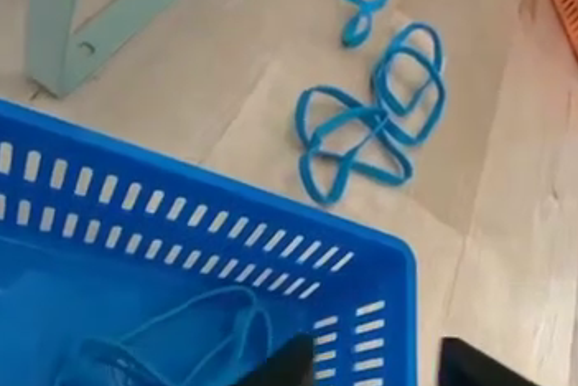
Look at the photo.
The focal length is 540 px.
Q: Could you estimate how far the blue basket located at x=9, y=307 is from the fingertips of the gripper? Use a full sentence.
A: The straight-line distance between the gripper tips and the blue basket located at x=9, y=307 is 13.2 cm.
